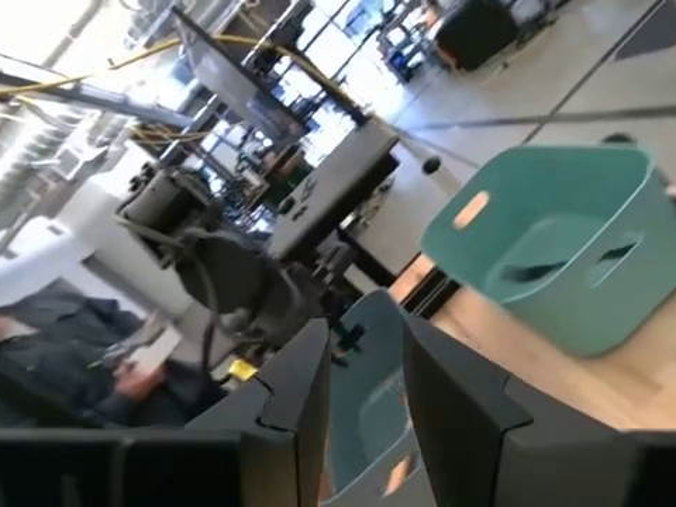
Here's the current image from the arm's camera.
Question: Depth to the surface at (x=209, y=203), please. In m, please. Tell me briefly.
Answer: The surface at (x=209, y=203) sits about 0.433 metres away.

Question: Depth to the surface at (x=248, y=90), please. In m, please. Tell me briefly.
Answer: The surface at (x=248, y=90) sits about 1.024 metres away.

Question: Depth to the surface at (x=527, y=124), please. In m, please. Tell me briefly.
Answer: The surface at (x=527, y=124) sits about 2.879 metres away.

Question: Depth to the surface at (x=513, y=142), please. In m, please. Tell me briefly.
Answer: The surface at (x=513, y=142) sits about 2.877 metres away.

